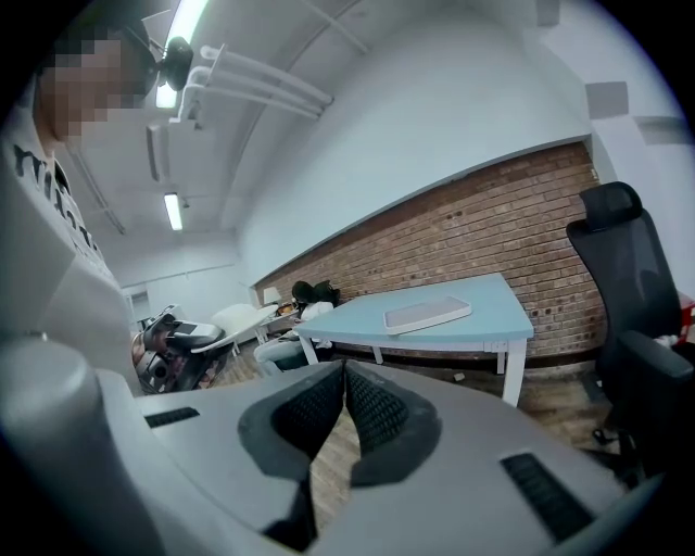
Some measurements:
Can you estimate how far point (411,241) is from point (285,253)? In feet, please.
5.9 ft.
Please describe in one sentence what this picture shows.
The picture is a wide-angle view past a gripper's dark-padded jaws into a room with a light blue table holding a shallow tray, a black mesh office chair, a brick wall section, and a person whose face is pixelated at the left.
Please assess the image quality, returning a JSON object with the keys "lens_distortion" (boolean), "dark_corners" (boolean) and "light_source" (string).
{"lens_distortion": true, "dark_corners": true, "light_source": "ceiling tube lights"}
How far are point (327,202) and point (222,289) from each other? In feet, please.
12.8 ft.
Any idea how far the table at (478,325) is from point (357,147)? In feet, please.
4.9 ft.
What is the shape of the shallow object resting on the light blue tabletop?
Rectangular with rounded corners
